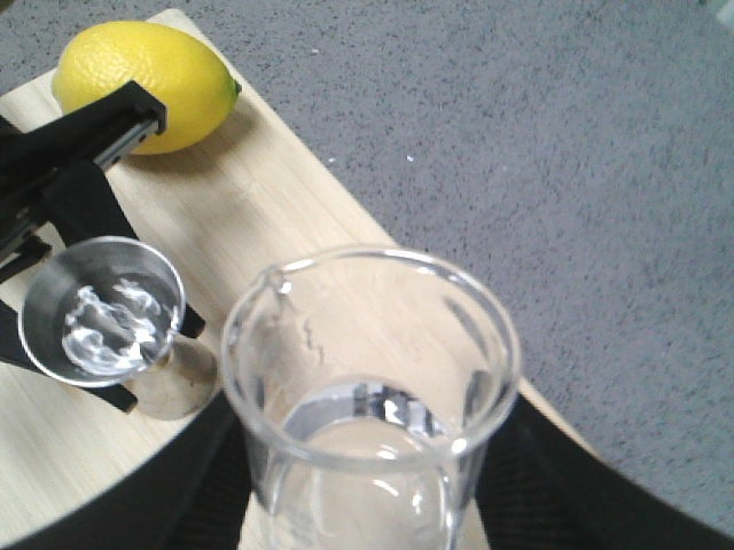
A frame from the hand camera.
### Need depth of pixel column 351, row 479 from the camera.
Roughly 10.7 centimetres.

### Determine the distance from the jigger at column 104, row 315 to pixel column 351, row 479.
That's roughly 11.1 centimetres.

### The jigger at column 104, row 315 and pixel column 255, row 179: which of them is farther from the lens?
The farther one is pixel column 255, row 179.

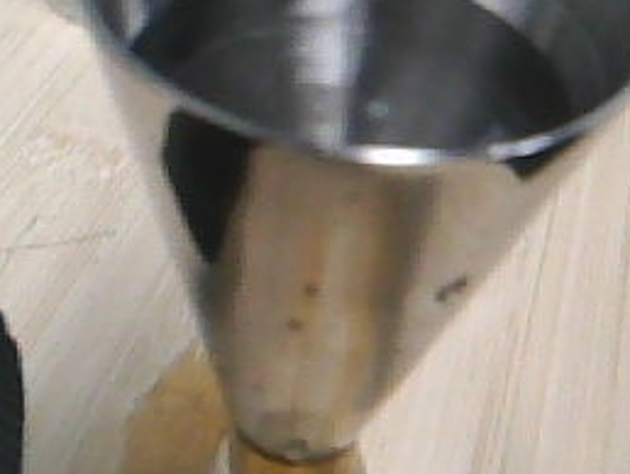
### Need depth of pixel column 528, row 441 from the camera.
Roughly 20.5 centimetres.

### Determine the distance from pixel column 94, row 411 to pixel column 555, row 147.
That's roughly 12.2 centimetres.

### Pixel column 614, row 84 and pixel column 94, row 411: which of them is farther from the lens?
The farther one is pixel column 94, row 411.

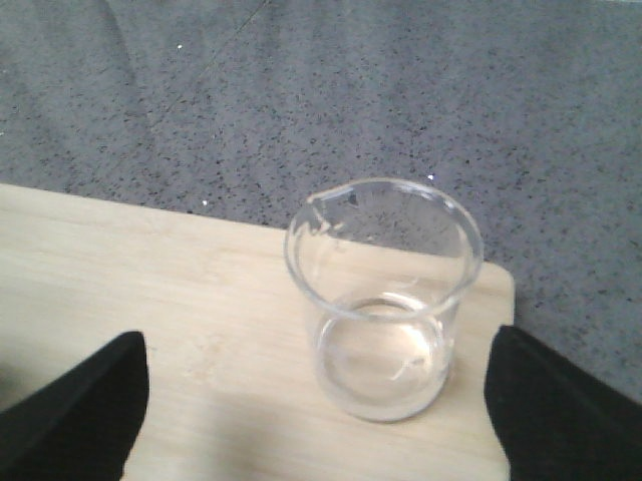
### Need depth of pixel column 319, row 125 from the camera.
Roughly 30.2 centimetres.

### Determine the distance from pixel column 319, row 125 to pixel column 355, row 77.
That's roughly 6.4 centimetres.

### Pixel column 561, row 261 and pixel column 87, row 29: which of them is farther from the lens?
The farther one is pixel column 87, row 29.

